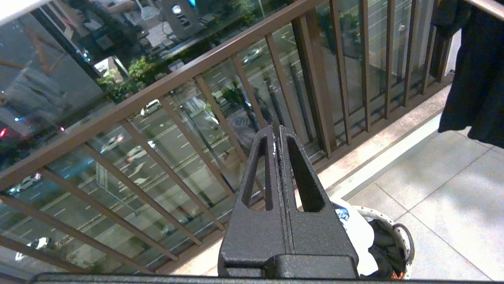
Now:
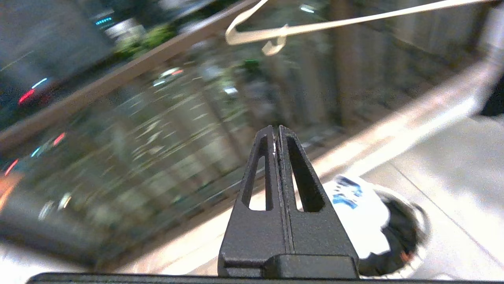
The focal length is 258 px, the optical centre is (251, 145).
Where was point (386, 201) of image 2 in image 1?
[371, 221]
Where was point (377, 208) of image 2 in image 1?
[364, 228]
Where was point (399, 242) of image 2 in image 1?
[387, 261]
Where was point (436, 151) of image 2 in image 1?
[414, 168]
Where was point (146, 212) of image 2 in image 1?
[134, 247]
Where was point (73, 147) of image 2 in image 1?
[53, 183]
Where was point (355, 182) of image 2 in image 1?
[341, 205]
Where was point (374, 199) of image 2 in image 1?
[359, 220]
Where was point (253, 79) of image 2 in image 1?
[238, 110]
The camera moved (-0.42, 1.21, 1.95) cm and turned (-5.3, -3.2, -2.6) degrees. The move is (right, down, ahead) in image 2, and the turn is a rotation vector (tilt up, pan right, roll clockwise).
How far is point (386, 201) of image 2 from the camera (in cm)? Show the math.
Match in image 1: (371, 221)
Lens distortion: small
Corrected for the turn = (371, 221) rotated by (5.3, 3.2, 2.6) degrees = (383, 203)
Shift in x = 383 - 386 = -3 px, too small to triangulate
Estimated depth: about 100.5 cm
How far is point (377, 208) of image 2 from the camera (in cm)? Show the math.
Match in image 1: (364, 228)
Lens distortion: small
Corrected for the turn = (364, 228) rotated by (5.3, 3.2, 2.6) degrees = (375, 209)
Shift in x = 375 - 377 = -2 px, too small to triangulate
Estimated depth: about 96.5 cm
